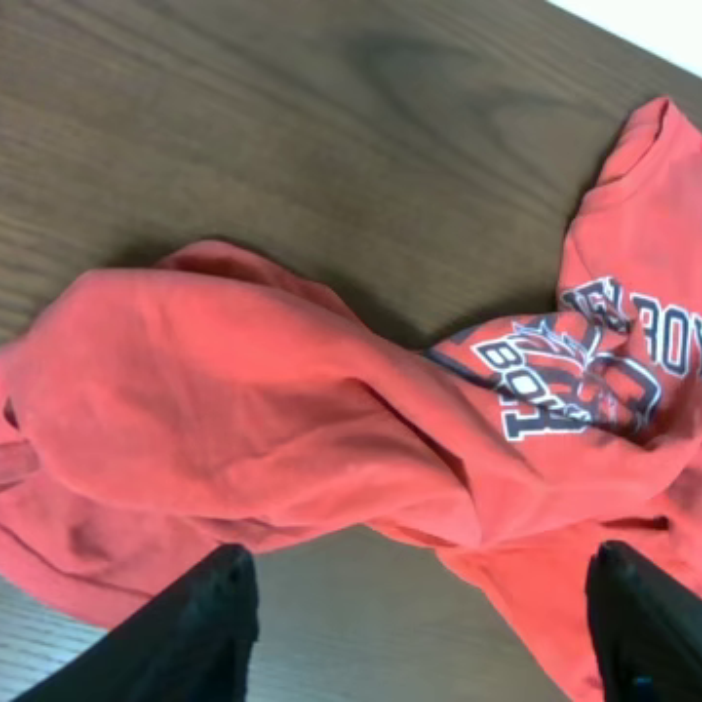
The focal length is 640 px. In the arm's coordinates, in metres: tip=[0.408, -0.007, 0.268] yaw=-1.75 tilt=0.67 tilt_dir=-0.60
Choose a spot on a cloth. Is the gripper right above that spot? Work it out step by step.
Cloth: at (199, 416)
Where the gripper would land: (278, 486)
Error right in the image ≈ -0.039 m
Error up in the image ≈ 0.034 m
Image right, in the arm's axes = (cos(yaw), sin(yaw)) = (cos(-1.75), sin(-1.75)) = (-0.178, -0.984)
Image up, in the arm's axes = (-sin(yaw), cos(yaw)) = (0.984, -0.178)
Move = error right · image right + error up · image up = -0.039 · (-0.178, -0.984) + 0.034 · (0.984, -0.178) = (0.040, 0.032) m
Goal = tip + move = (0.408, -0.007) + (0.040, 0.032) = (0.448, 0.025) m
Distance to move = √(0.040² + 0.032²) = 0.051 m
Lined up (within 0.02 m)? 0.051 ≥ 0.02, so no
